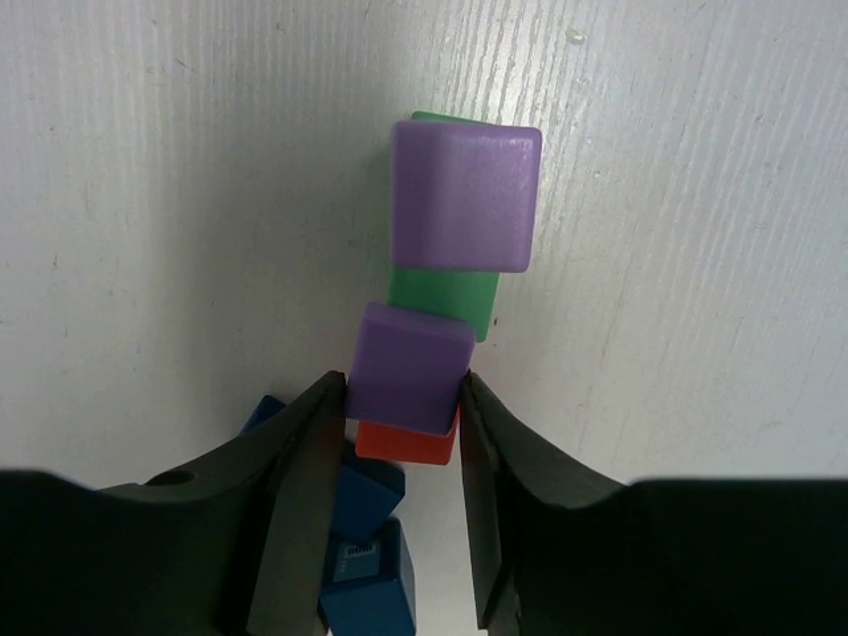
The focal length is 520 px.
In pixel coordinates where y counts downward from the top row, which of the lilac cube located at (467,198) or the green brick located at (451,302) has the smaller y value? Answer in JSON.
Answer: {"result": "the lilac cube"}
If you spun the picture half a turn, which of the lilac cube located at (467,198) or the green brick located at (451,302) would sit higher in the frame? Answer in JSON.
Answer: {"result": "the green brick"}
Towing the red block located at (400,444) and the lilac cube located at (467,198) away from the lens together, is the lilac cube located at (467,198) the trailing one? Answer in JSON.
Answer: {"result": "yes"}
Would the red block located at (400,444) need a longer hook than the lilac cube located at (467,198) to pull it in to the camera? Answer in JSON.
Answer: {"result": "yes"}
